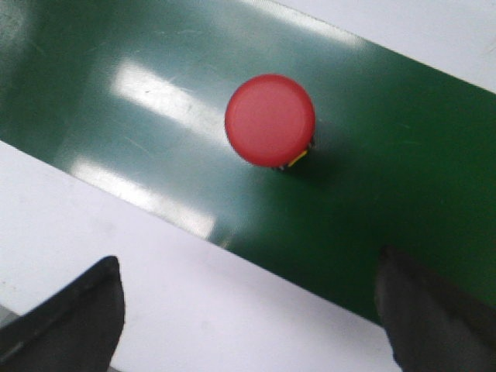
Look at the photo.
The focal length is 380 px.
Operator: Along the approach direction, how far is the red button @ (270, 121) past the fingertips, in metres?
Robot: around 0.024 metres
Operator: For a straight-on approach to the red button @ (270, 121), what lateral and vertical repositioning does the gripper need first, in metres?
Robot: 0.005 metres to the right; 0.044 metres up
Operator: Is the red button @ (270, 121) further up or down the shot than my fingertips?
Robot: up
